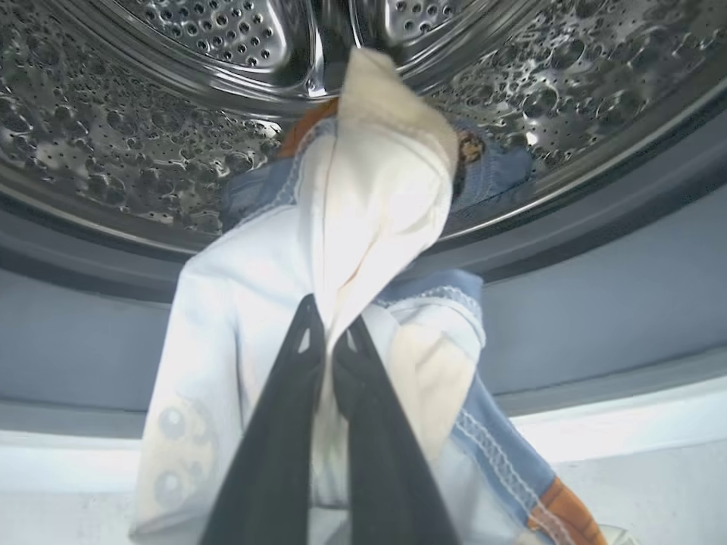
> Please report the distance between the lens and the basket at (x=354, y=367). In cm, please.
can't see any basket
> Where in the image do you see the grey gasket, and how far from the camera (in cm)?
(x=10, y=341), 12.9 centimeters
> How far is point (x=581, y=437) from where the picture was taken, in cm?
20.4 centimeters
